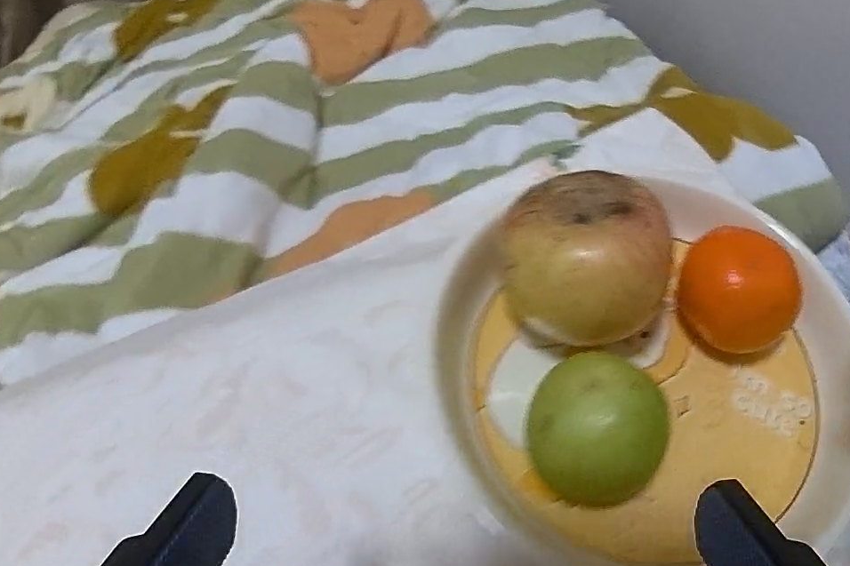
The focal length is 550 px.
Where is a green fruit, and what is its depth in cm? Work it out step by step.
Pixel: (597, 418)
Endpoints: (557, 494), (635, 365)
Apparent size = sqrt((635 - 557)^2 + (494 - 365)^2) = 151 px
Real size: about 5.1 cm
Distance from the camera = focal length * real size / apparent size = 550 * 5.1 / 151 = 18.6 cm
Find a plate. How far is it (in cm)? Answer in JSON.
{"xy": [785, 418], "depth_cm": 21.5}
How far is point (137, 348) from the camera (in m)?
0.242
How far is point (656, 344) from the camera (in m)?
0.236
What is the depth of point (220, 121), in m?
0.524
